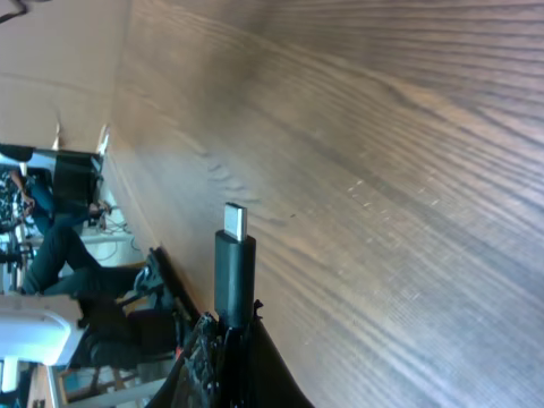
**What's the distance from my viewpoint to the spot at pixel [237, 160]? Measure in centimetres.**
Roughly 44.9 cm.

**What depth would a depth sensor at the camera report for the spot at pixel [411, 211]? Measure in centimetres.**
Roughly 28.0 cm.

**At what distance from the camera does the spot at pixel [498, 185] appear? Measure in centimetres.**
Roughly 23.8 cm.

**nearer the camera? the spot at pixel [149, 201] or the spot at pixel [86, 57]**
The spot at pixel [149, 201].

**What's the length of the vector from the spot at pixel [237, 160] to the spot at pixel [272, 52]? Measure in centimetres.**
Roughly 12.9 cm.

